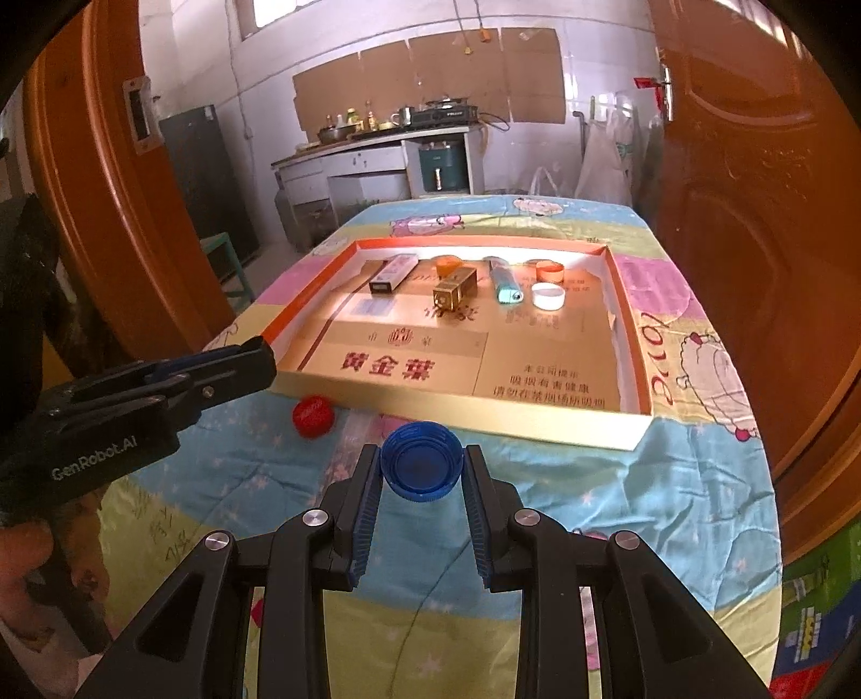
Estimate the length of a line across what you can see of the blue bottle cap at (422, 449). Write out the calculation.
Real span ≈ 3.0 cm
Edges: (422, 421), (422, 502)
Span in pixels = 502 - 421 = 81 px
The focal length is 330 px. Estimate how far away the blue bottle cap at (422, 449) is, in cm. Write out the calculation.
Depth = focal length × real span / span in pixels = 330 × 3.0 / 81 = 12.2 cm
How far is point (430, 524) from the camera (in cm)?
16.3
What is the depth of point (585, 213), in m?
0.462
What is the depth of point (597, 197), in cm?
113.7
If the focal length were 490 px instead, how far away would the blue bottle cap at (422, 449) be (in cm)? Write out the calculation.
Depth = focal length × real span / span in pixels = 490 × 3.0 / 81 = 18.1 cm
